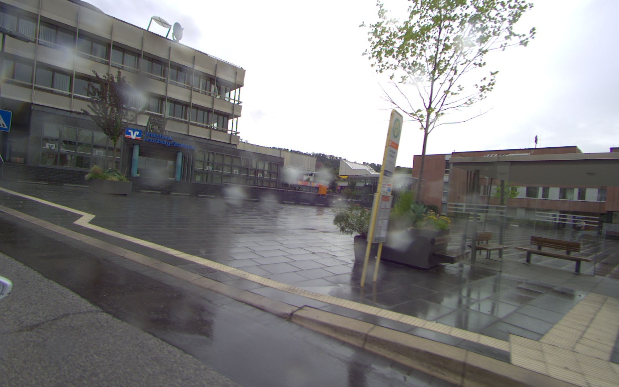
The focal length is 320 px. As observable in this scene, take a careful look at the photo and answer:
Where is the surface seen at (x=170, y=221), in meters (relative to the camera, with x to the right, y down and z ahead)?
(-4.74, 0.62, 10.69)

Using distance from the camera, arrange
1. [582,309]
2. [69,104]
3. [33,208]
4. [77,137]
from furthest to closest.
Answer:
[69,104]
[77,137]
[33,208]
[582,309]

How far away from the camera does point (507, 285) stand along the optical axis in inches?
260

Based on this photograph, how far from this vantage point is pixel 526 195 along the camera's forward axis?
48.3 m

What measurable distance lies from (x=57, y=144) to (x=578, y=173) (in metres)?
30.0

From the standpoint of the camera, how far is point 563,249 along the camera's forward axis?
940 cm

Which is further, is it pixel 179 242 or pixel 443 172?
pixel 443 172

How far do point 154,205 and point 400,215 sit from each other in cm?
1184

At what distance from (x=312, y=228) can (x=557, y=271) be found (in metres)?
8.15

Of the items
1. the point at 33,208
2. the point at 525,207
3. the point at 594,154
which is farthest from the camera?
the point at 525,207

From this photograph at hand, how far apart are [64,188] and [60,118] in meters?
8.56

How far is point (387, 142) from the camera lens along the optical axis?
5.40 metres

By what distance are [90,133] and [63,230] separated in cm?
2142

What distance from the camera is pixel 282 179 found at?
37.7 m

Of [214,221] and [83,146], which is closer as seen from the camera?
[214,221]

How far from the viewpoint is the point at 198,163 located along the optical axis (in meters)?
30.9

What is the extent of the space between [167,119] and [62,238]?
29.5m

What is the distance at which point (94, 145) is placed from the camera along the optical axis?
25.1 metres

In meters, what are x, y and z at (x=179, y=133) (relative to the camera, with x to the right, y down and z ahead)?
(-13.73, -6.89, 33.24)

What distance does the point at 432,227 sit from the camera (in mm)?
7397

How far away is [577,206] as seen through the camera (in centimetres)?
4362

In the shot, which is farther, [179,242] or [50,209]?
[50,209]

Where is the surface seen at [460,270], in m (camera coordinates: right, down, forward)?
(3.68, 1.61, 7.82)
